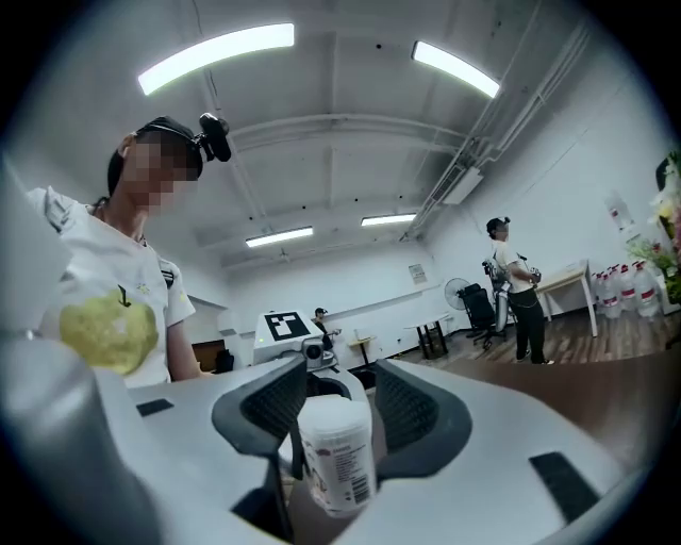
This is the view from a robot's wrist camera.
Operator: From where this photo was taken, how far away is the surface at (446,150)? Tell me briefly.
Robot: The depth is 1.96 m.
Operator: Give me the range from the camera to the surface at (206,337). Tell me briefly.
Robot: The surface at (206,337) sits about 2.81 m away.
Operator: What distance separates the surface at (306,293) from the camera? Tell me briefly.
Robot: The depth is 3.76 m.
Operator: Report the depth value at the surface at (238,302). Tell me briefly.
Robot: Looks like 3.59 m.
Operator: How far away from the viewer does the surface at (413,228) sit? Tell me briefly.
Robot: About 3.74 m from the camera.
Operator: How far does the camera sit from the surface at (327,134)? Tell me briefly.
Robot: It's 1.66 m away.
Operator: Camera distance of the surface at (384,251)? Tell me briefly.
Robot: Around 4.21 m.
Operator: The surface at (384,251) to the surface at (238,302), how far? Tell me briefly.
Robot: 3.98 m
